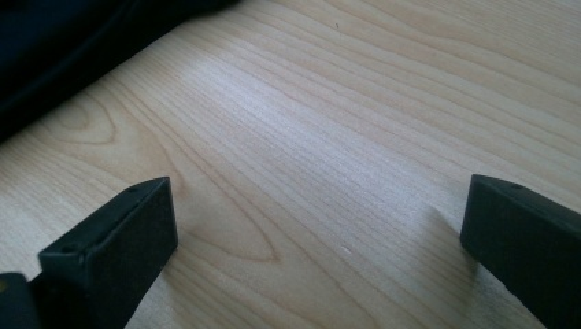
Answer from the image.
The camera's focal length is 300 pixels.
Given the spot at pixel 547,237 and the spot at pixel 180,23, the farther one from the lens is the spot at pixel 180,23.
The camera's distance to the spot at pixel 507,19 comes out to 143 mm.
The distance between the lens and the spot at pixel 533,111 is 119 mm.
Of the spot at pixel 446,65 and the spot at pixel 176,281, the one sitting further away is the spot at pixel 446,65.
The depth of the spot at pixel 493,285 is 91 mm.
